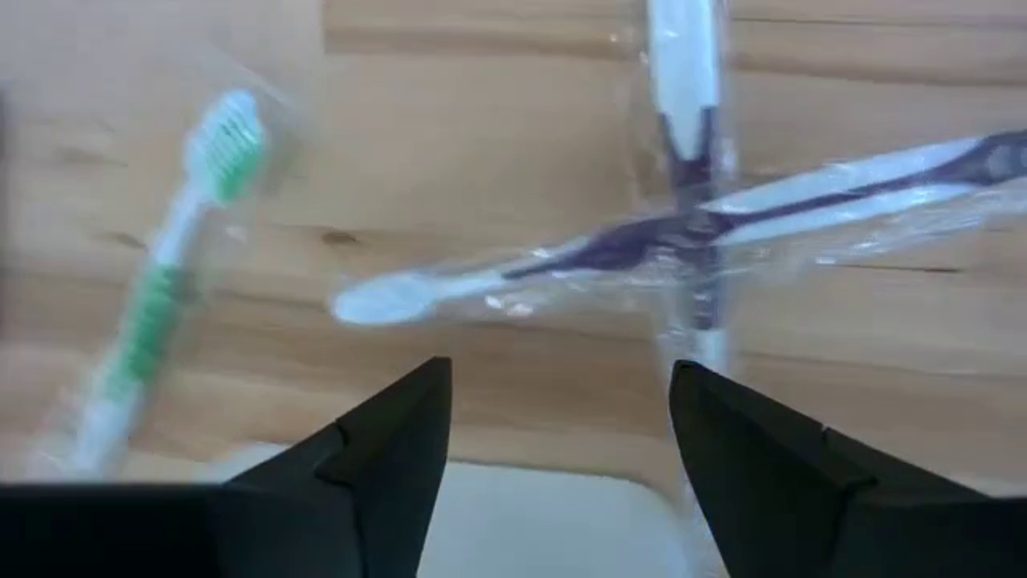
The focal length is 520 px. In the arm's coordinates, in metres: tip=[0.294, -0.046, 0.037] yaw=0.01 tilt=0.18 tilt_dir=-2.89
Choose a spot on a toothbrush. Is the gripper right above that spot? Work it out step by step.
Toothbrush: pixel (227, 143)
Going straight down, the gripper lands at: (578, 292)
Error right in the image ≈ -0.098 m
Error up in the image ≈ 0.042 m
Image right, in the arm's axes = (cos(yaw), sin(yaw)) = (cos(0.01), sin(0.01)) = (1.000, 0.010)
Image up, in the arm's axes = (-sin(yaw), cos(yaw)) = (-0.010, 1.000)
Move = error right · image right + error up · image up = -0.098 · (1.000, 0.010) + 0.042 · (-0.010, 1.000) = (-0.098, 0.041) m
Target = tip + move = (0.294, -0.046) + (-0.098, 0.041) = (0.196, -0.005) m
Length of the move = √((-0.098)² + 0.041²) = 0.106 m
Lined up (within 0.02 m)? 0.106 ≥ 0.02, so no
